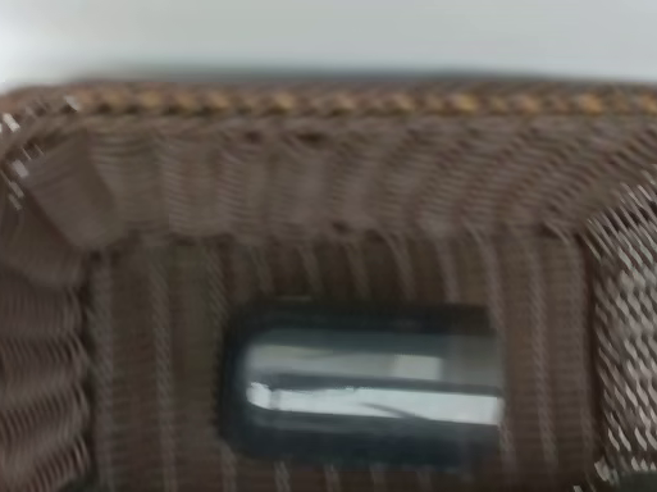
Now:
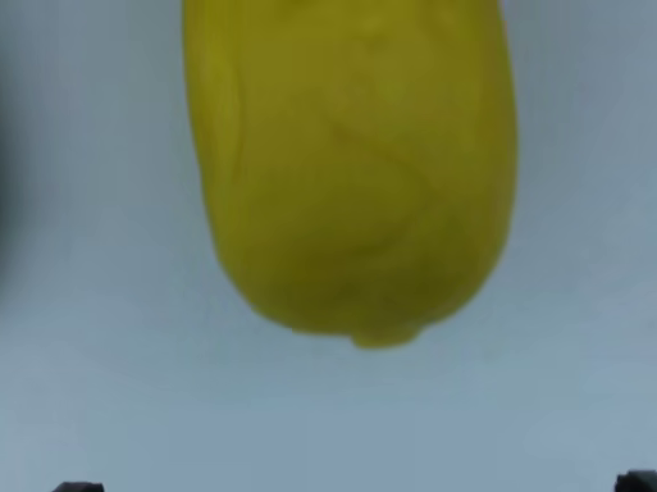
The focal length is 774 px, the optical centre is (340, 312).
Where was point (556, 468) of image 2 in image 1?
out of view
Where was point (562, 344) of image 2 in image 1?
out of view
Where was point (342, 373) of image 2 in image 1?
out of view
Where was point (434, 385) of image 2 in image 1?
out of view
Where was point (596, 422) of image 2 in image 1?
out of view
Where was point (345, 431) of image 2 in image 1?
out of view
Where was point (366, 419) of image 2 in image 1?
out of view
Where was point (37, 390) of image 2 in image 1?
out of view
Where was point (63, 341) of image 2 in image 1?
out of view
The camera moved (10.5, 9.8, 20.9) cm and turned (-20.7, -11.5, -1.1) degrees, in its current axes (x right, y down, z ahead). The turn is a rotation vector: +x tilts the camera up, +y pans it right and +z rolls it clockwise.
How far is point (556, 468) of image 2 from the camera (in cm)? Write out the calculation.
Same point in image 1: out of view, so can't triangulate
Estimated depth: about 21.5 cm
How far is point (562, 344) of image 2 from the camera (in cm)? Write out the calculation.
Same point in image 1: out of view, so can't triangulate
Estimated depth: about 20.3 cm
